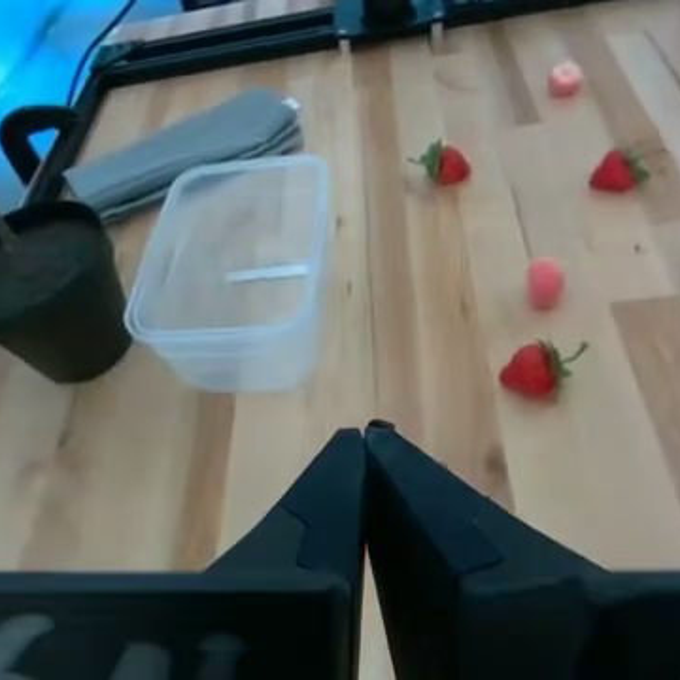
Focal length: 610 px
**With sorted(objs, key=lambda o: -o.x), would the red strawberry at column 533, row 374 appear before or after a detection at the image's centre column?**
before

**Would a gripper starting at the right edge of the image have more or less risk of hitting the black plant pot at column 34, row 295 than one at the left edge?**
less

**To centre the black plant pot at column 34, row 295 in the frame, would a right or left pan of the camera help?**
left

